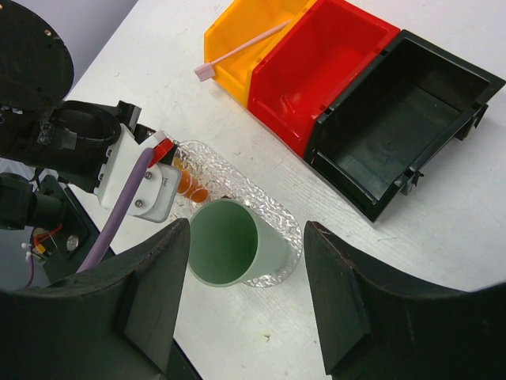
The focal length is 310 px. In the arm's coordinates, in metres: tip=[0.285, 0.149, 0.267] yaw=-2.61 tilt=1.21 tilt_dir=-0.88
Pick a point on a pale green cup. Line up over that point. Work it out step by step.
Pale green cup: at (236, 248)
Where the gripper would land: (333, 265)
Gap right in the picture ≈ -0.117 m
Gap up in the picture ≈ 0.022 m
Picture right, in the arm's axes = (cos(yaw), sin(yaw)) = (cos(-2.61), sin(-2.61)) = (-0.862, -0.507)
Picture up, in the arm's axes = (-sin(yaw), cos(yaw)) = (0.507, -0.862)
Move = gap right × picture right + gap up × picture up = -0.117 × (-0.862, -0.507) + 0.022 × (0.507, -0.862) = (0.112, 0.040) m
Target = tip + move = (0.285, 0.149) + (0.112, 0.040) = (0.397, 0.189) m
Length of the move = √(0.112² + 0.040²) = 0.119 m
Lined up before the move (within 0.02 m)? 0.119 ≥ 0.02, so no
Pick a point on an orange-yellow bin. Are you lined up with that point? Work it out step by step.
Orange-yellow bin: at (247, 19)
Where the gripper would land: (333, 265)
Gap right in the picture ≈ -0.094 m
Gap up in the picture ≈ 0.375 m
Picture right, in the arm's axes = (cos(yaw), sin(yaw)) = (cos(-2.61), sin(-2.61)) = (-0.862, -0.507)
Picture up, in the arm's axes = (-sin(yaw), cos(yaw)) = (0.507, -0.862)
Move = gap right × picture right + gap up × picture up = -0.094 × (-0.862, -0.507) + 0.375 × (0.507, -0.862) = (0.271, -0.276) m
Target = tip + move = (0.285, 0.149) + (0.271, -0.276) = (0.556, -0.127) m
Length of the move = √(0.271² + (-0.276)²) = 0.387 m
Lined up (within 0.02 m)? 0.387 ≥ 0.02, so no
